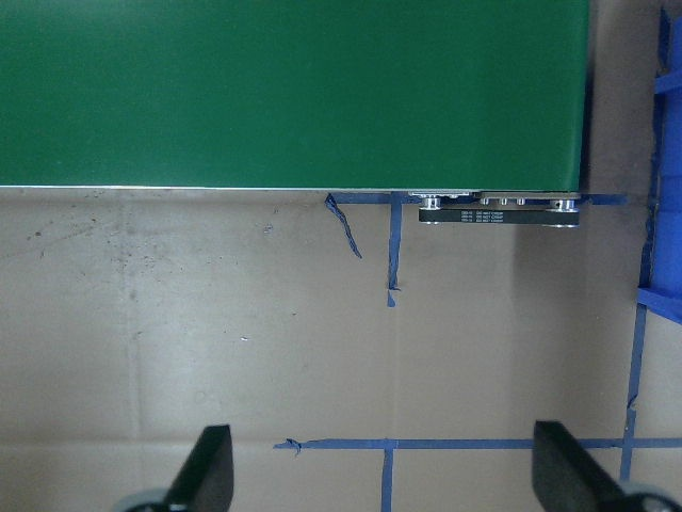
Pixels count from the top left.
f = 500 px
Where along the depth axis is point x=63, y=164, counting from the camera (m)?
I'd estimate 0.378 m.
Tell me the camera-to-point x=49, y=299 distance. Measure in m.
It's about 0.464 m away.
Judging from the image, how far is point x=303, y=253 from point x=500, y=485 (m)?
Straight line: 0.304 m.
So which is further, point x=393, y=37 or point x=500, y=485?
The more distant is point x=500, y=485.
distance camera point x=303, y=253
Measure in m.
Point x=303, y=253 sits about 0.462 m away.
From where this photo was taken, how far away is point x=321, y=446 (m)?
Somewhere near 0.487 m.
